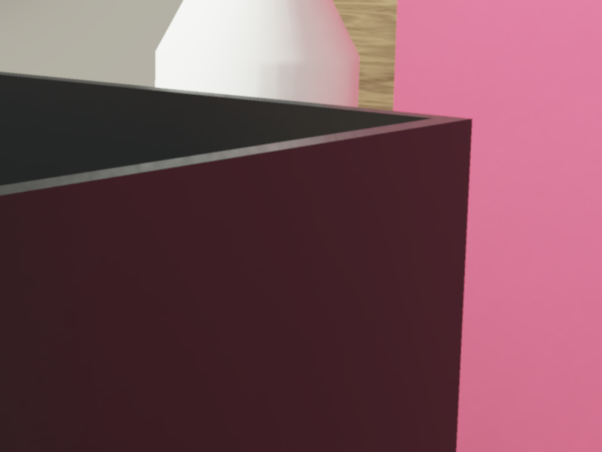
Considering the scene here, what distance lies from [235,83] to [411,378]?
0.153 m

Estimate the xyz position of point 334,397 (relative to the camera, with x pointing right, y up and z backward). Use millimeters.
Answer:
(11, -56, -507)

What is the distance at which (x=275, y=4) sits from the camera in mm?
637

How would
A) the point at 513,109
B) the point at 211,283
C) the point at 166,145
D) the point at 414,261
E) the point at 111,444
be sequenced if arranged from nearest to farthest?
1. the point at 111,444
2. the point at 211,283
3. the point at 414,261
4. the point at 166,145
5. the point at 513,109

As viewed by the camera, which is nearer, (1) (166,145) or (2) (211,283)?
(2) (211,283)

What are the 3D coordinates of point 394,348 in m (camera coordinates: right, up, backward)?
(0.032, -0.042, -0.535)

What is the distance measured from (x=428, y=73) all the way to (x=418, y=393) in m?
0.555

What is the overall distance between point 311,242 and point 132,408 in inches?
3.57

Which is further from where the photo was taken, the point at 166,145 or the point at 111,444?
the point at 166,145

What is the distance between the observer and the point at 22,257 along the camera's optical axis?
37.9 centimetres

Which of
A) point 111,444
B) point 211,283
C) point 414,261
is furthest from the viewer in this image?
point 414,261

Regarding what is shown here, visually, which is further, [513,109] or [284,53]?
[513,109]

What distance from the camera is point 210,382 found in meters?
0.449

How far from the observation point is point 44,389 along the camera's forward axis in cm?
39.2

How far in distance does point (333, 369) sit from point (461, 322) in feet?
0.280

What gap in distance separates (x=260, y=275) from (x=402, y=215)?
0.082 m

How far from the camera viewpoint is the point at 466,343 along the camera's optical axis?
1.052m

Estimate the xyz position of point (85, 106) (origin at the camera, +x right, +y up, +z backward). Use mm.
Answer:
(-91, 50, -653)

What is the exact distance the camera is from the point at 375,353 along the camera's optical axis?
525mm

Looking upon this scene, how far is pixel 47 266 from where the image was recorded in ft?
1.269

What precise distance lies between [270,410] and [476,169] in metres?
0.573

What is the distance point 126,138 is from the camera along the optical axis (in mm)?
642

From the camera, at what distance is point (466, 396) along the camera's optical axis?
1056 mm
